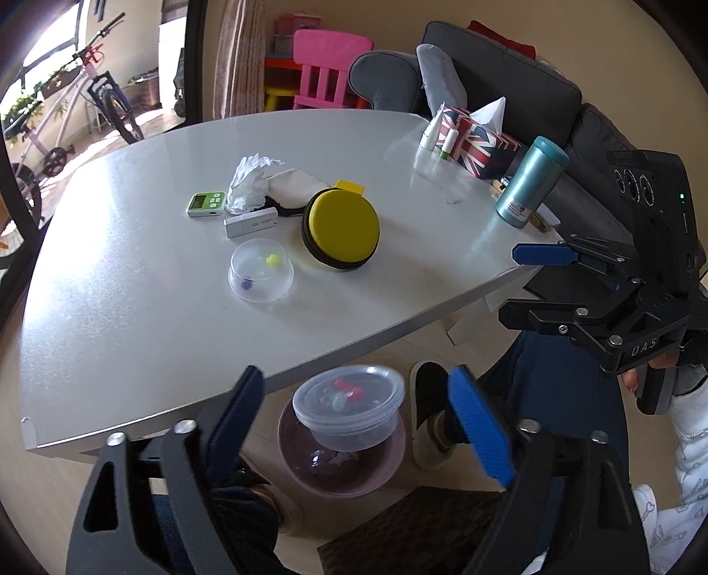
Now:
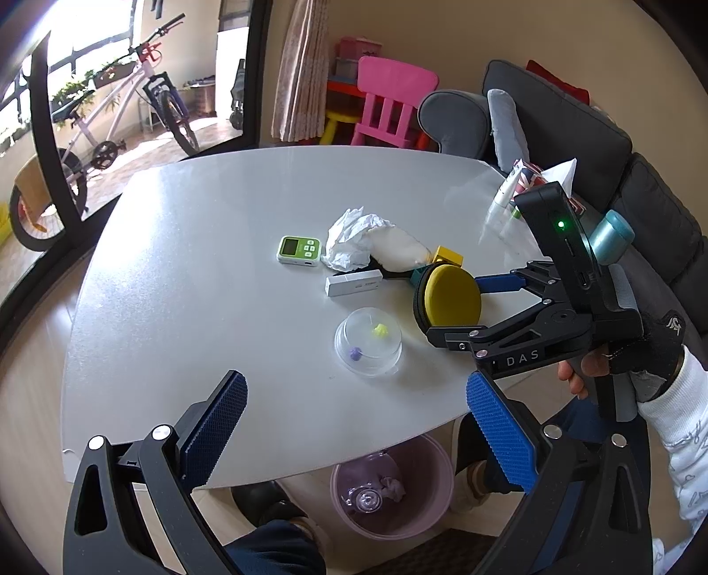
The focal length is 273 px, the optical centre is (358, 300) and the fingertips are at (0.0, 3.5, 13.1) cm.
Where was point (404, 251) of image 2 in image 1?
[305, 190]
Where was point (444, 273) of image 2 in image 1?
[329, 196]
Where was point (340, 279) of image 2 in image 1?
[235, 219]
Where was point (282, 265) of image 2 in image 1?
[192, 219]
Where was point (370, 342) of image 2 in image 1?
[263, 272]
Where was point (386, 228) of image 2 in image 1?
[288, 171]
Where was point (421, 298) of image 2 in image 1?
[306, 222]
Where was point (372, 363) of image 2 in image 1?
[262, 289]
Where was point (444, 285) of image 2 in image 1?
[329, 208]
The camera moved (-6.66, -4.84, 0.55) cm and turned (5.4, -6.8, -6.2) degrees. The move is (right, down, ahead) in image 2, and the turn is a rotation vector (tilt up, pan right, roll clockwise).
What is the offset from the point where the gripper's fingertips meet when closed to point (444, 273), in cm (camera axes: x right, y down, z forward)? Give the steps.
Match in image 1: (329, 196)
Lens distortion: small
With the camera's turn undone = (329, 196) rotated by (-5.4, 6.8, 6.2) degrees = (371, 224)
Disparity in x = 371 − 444 = -73 px
Pixels from centre = 371 − 358 = 13 px
Depth = (focal length × move right − pixels from centre × move ahead) ÷ disparity = (273 × (-6.66) − 13 × 0.55) ÷ (-73) = (-1818.18 − 7.15) ÷ (-73) = -1825.33 ÷ (-73) = 25.0 cm
Right of the camera ≈ 8.3 cm
Down from the camera ≈ -2.6 cm
Offset = (right, down, depth) − fingertips = (8.3, -2.6, 25.0) − (0.0, 3.5, 13.1) = (8.3, -6.1, 11.9) cm
Between the fingers? no
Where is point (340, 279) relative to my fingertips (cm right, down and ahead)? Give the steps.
Match in image 1: (235, 219)
Lens distortion: too large to triangulate
Estimated depth ≈ 26.0 cm
Right of the camera = (x − centre x) × depth ÷ focal length = (340 − 358) × 26.0 ÷ 273 = -1.7 cm
Down from the camera = (y − centre y) × depth ÷ focal length = (279 − 300) × 26.0 ÷ 273 = -2.0 cm
Offset = (right, down, depth) − fingertips = (-1.7, -2.0, 26.0) − (0.0, 3.5, 13.1) = (-1.7, -5.5, 12.9) cm
Between the fingers? no
